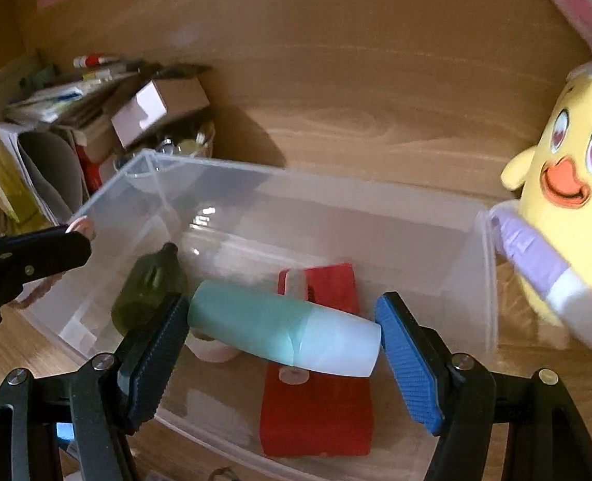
Q: Looking at this photo, what's the depth of the dark green bottle at pixel <148, 282>?
A: around 17.8cm
Q: Compare the depth of the red box at pixel <317, 412> and pixel <165, 359>; which is closer to the camera?
A: pixel <165, 359>
Q: In terms of depth, which comes first from the camera: pixel <390, 127> or pixel <296, 449>?
A: pixel <296, 449>
